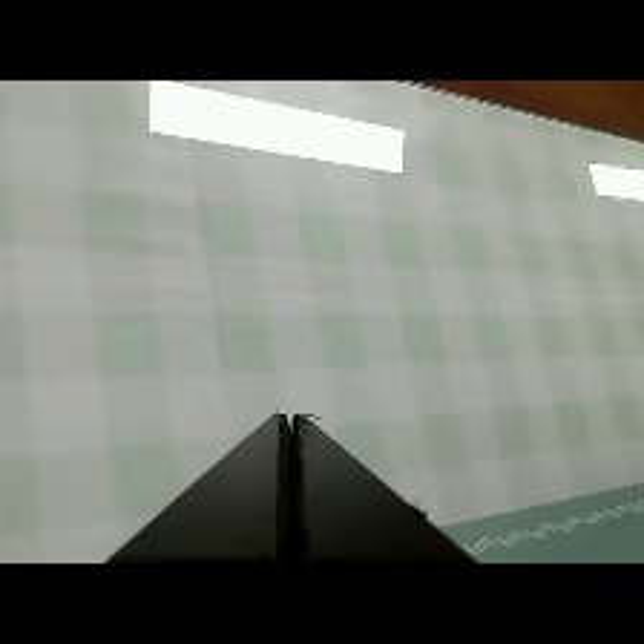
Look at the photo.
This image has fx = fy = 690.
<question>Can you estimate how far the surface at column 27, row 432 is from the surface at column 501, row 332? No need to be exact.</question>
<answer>39 centimeters</answer>
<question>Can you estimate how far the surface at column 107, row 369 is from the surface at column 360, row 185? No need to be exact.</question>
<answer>26 centimeters</answer>
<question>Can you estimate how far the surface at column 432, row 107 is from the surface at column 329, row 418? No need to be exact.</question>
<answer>33 centimeters</answer>
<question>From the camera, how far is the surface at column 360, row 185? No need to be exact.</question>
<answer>55 centimeters</answer>
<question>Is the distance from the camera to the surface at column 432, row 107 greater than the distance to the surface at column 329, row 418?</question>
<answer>Yes</answer>
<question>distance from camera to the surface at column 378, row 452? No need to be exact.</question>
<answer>48 centimeters</answer>
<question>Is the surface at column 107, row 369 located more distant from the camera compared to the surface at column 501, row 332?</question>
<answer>No</answer>
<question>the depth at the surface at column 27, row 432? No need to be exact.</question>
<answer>36 centimeters</answer>
